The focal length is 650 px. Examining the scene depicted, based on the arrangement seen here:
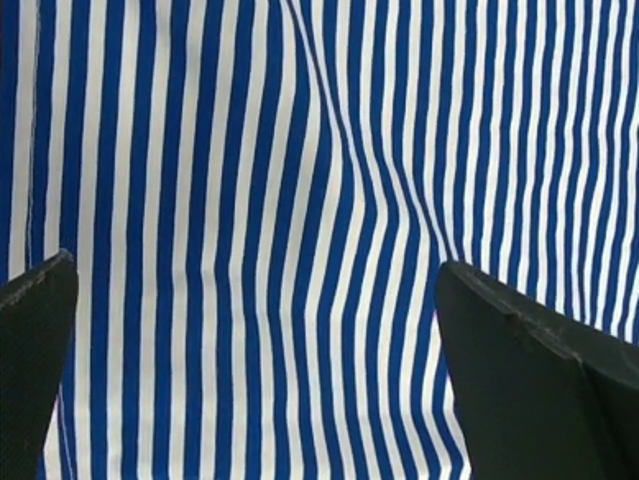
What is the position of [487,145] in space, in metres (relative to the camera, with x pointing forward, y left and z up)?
(0.245, -0.063, 0.036)

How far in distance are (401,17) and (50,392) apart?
0.163 metres

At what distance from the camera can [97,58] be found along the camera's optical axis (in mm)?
178

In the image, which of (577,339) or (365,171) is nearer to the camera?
(577,339)

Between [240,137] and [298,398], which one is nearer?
[240,137]

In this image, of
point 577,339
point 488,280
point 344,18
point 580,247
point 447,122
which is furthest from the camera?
point 580,247

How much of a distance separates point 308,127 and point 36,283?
0.110m

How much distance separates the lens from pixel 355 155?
21.9 centimetres

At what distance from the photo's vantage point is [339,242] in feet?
0.728

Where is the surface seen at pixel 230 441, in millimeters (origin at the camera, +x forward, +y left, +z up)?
(214, 29, -66)

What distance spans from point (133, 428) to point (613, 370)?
157 millimetres

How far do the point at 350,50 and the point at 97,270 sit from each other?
4.25 inches

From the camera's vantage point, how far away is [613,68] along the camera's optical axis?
0.267 metres

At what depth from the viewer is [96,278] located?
18.9 centimetres

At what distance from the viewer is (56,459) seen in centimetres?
19.1

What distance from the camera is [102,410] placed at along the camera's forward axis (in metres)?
0.197

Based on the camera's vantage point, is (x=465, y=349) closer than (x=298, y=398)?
Yes

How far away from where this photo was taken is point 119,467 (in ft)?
0.666

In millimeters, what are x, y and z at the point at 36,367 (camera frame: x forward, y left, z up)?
(120, 53, -24)

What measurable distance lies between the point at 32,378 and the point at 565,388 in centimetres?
9.1

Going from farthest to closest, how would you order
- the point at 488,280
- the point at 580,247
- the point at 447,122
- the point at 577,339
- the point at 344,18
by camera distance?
1. the point at 580,247
2. the point at 447,122
3. the point at 344,18
4. the point at 488,280
5. the point at 577,339

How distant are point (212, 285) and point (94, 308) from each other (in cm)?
3.7

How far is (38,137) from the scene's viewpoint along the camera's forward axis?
0.573ft
